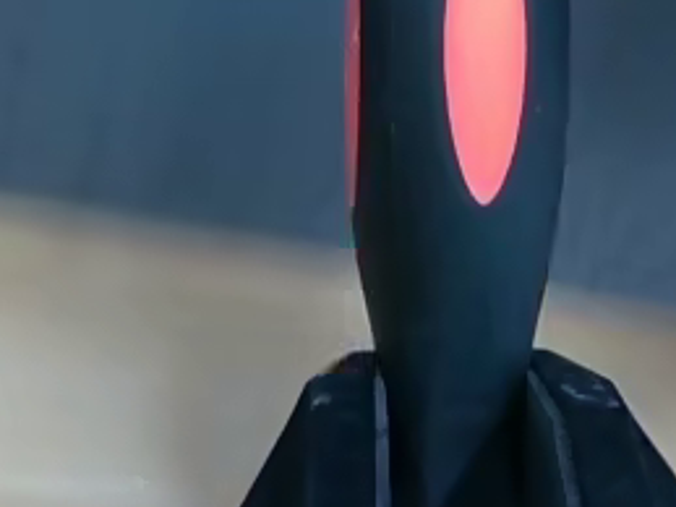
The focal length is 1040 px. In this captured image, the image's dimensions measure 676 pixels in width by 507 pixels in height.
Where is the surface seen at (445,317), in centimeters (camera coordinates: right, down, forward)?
(1.1, 0.7, 10.8)

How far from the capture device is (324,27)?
0.28 metres

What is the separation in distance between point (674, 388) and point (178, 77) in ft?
0.74

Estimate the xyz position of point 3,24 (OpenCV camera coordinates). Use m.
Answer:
(-0.085, -0.058, 0.269)

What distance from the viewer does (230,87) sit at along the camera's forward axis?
0.29m

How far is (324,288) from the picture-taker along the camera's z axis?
36.1 cm

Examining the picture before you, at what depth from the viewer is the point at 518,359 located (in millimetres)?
109

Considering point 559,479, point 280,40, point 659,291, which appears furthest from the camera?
point 659,291

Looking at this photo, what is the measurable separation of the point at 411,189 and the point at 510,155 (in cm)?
1.1

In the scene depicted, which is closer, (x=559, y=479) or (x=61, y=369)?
(x=559, y=479)

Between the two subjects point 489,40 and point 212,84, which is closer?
point 489,40

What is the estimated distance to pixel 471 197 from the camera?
106mm

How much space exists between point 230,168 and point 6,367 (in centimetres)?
8.8

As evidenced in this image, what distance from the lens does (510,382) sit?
10.9 cm

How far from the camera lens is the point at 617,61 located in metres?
0.30

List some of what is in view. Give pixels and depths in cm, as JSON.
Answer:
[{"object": "screwdriver", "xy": [458, 150], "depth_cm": 10.6}]

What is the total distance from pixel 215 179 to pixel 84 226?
0.152 feet

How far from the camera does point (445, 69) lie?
0.345 ft
